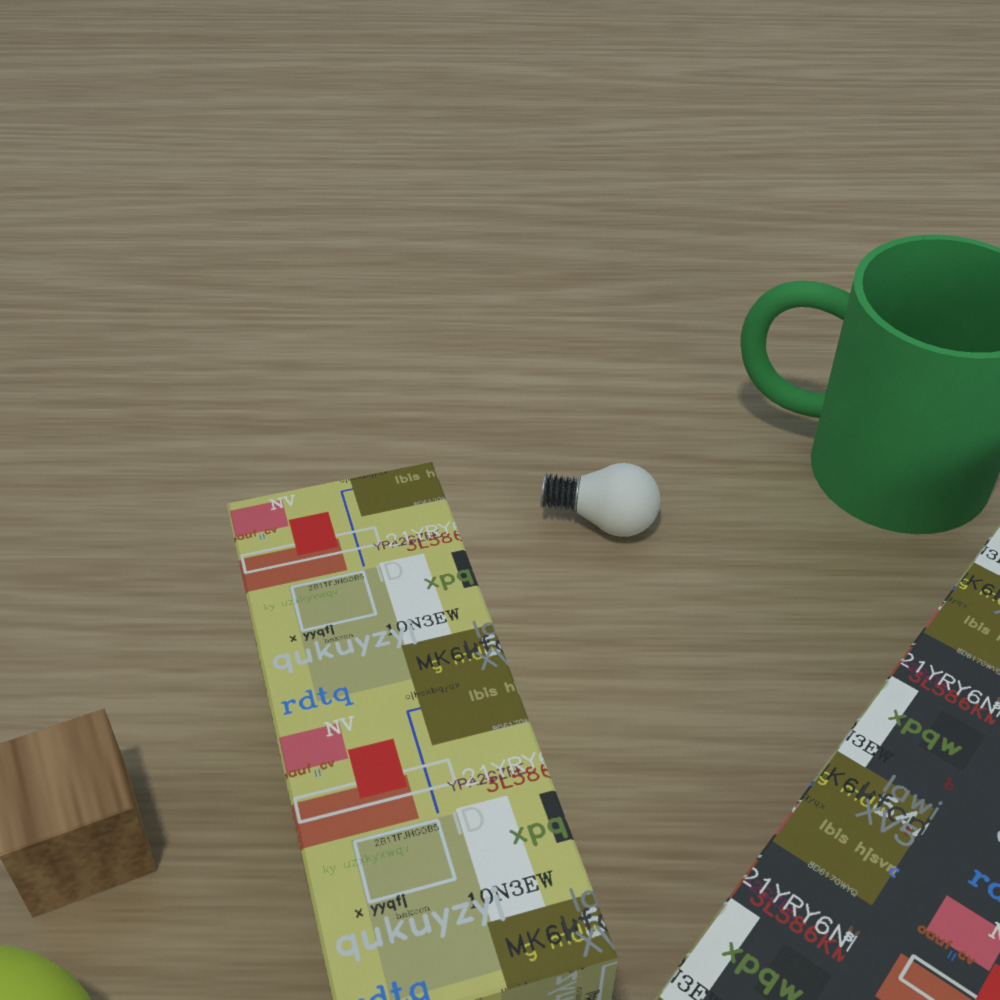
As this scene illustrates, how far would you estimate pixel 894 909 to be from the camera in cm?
34.1

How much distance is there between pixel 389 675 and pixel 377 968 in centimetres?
8.0

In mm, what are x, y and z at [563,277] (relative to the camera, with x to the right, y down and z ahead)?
(30, -104, 614)

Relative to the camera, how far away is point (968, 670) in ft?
1.29

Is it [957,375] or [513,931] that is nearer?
[513,931]

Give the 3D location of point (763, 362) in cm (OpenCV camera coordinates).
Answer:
(10.3, -5.4, 51.5)

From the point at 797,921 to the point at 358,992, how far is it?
11.9 centimetres

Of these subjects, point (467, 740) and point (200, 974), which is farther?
point (200, 974)

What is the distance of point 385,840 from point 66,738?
129 millimetres

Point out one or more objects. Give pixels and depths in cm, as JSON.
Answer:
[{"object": "bulb", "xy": [607, 497], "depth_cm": 48.4}]

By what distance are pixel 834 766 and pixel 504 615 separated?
0.14 m

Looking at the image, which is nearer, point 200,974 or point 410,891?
point 410,891

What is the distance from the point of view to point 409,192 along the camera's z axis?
2.173ft

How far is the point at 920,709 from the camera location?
15.15 inches

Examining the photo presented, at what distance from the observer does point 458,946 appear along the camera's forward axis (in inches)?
11.70

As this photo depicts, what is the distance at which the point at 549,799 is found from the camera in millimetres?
323

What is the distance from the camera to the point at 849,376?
1.569 feet

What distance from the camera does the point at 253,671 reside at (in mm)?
457
